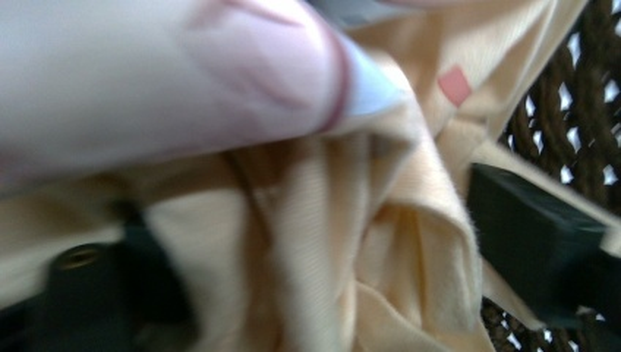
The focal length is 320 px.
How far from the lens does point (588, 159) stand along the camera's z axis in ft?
0.537

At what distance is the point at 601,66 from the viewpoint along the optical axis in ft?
0.543

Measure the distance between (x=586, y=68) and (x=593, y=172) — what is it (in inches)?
2.13

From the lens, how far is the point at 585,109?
16.4 cm

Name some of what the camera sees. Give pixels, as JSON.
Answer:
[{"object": "pale pink cloth", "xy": [147, 72]}]

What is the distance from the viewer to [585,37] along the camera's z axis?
16.3 centimetres

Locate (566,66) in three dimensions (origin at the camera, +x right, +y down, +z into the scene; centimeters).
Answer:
(13.1, -5.6, 16.2)

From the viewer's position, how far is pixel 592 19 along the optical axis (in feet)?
0.535

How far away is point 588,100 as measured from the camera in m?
0.164

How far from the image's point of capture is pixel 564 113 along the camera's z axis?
0.162 m

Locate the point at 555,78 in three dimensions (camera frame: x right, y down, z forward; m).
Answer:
(0.125, -0.050, 0.161)

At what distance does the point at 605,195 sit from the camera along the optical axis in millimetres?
165
